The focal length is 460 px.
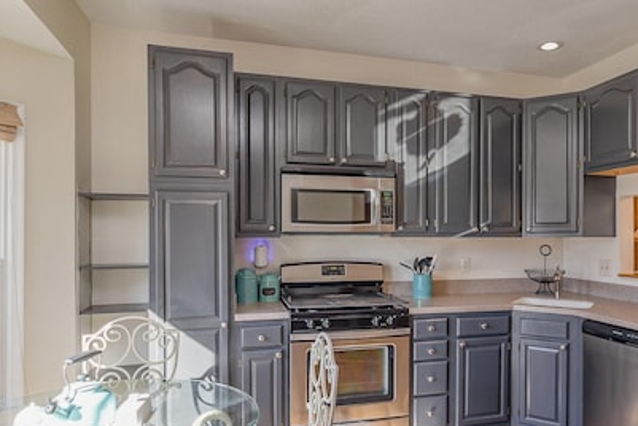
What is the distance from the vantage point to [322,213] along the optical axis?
3098 millimetres

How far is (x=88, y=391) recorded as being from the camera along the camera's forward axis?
5.02 feet

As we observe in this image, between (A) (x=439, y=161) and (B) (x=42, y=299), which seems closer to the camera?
(B) (x=42, y=299)

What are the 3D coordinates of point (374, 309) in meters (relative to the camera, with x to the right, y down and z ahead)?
(0.37, 0.63, 2.92)

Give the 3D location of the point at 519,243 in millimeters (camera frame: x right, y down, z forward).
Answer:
(1702, 267, 3779)

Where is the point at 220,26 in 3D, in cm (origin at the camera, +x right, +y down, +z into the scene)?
(-63, -121, 312)

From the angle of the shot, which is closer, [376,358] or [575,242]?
[376,358]

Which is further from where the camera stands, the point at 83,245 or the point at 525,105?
the point at 525,105

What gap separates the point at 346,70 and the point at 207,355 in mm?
2265

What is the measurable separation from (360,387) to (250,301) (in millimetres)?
929

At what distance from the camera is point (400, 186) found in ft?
10.8

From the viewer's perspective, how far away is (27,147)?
2618mm

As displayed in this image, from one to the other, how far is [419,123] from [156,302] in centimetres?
213

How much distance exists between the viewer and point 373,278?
3416mm

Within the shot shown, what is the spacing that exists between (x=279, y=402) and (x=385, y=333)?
0.79 metres

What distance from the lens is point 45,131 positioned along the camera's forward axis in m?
2.66

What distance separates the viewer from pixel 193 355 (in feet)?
8.79

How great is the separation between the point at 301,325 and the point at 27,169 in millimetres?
1752

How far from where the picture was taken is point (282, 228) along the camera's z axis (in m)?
3.05

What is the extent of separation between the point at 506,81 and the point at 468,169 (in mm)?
1029

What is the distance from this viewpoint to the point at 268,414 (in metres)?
2.73
